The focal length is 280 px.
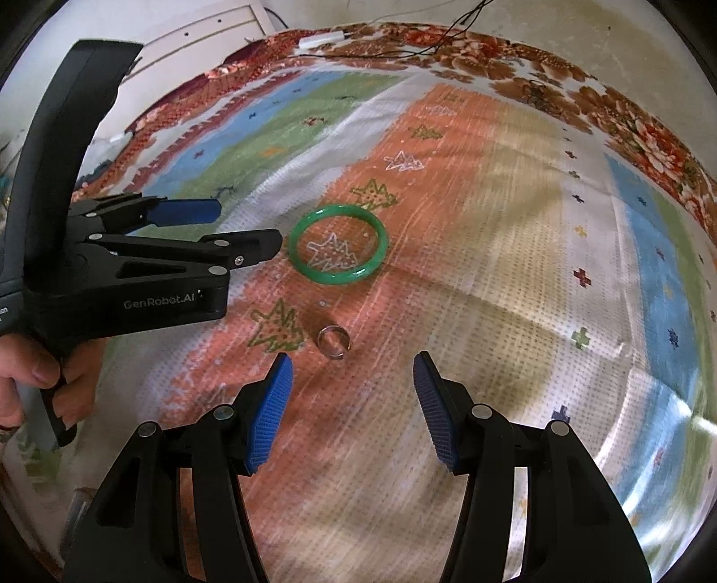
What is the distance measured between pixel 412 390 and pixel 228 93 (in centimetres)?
66.1

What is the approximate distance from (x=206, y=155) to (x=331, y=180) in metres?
0.208

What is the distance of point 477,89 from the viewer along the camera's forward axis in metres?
0.364

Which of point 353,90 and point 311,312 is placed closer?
point 311,312

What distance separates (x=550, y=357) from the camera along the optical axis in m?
0.142

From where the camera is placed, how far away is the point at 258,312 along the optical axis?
17.9cm

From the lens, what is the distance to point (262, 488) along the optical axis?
0.121 metres

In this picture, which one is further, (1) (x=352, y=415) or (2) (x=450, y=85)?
(2) (x=450, y=85)

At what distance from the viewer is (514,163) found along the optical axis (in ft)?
0.801

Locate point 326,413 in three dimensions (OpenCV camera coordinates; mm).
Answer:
(-18, 67, 144)

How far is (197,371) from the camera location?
0.517ft

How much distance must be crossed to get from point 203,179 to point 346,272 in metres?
0.225

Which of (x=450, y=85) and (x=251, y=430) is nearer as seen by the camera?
(x=251, y=430)

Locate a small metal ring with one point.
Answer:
[333,341]

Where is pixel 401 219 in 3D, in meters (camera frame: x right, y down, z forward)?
(0.035, -0.058, 0.210)

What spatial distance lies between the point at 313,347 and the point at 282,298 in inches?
1.69

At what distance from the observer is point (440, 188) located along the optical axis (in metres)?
0.227

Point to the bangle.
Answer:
(336, 249)

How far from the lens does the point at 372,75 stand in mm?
404
